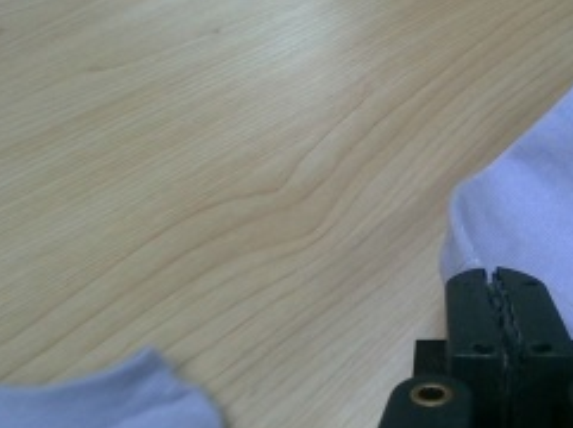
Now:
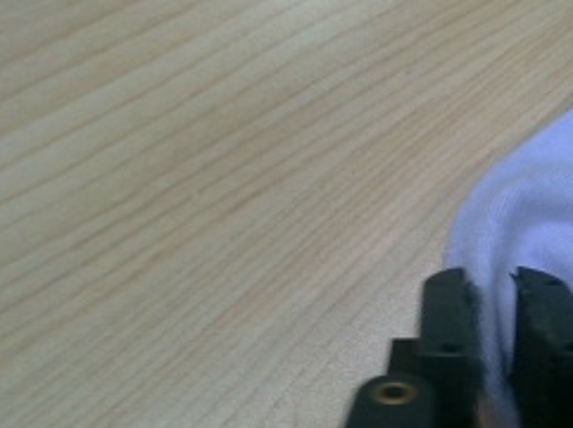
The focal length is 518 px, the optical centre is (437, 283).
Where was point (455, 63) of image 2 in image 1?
[301, 374]
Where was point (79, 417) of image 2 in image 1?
out of view
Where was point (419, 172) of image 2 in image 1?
out of view
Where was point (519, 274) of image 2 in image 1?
on the gripper
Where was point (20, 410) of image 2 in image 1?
out of view
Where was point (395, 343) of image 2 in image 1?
on the gripper
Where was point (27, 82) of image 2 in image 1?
out of view
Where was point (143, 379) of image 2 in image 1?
out of view
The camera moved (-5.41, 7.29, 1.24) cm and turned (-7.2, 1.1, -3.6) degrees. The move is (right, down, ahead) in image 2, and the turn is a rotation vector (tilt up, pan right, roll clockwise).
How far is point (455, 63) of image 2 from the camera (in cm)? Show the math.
Same point in image 1: (301, 374)
Lens distortion: small
With the camera's turn undone = (301, 374) rotated by (7.2, -1.1, 3.6) degrees = (289, 299)
Parallax in y = 299 − 63 = 236 px
Pixels from centre = 299 − 283 = 16 px
Depth = (focal length × move down − pixels from centre × move ahead) / parallax = (518 × 7.29 − 16 × 1.24) / 236 = (3776.22 − 19.84) / 236 = 3756.38 / 236 = 15.9 cm
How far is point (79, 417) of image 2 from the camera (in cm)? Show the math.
Same point in image 1: out of view, so can't triangulate
Depth by eye ≈ 11.1 cm
